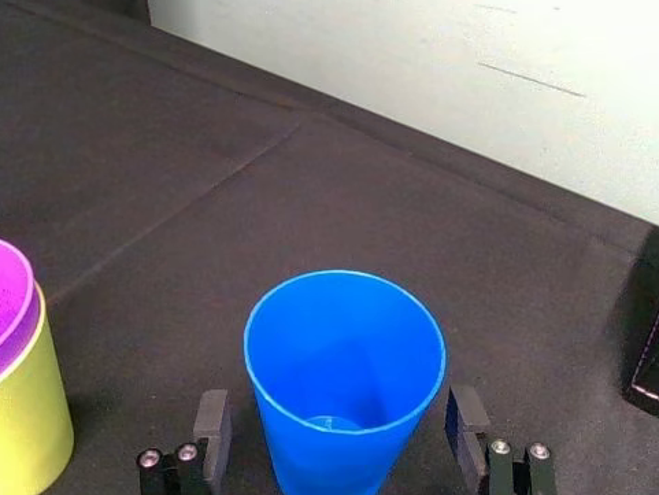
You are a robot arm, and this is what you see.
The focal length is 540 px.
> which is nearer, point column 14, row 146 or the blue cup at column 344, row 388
the blue cup at column 344, row 388
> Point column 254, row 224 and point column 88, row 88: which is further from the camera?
point column 88, row 88
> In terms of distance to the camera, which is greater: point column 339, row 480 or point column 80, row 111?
point column 80, row 111
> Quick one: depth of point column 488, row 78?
~64 cm
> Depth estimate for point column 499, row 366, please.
~27 cm
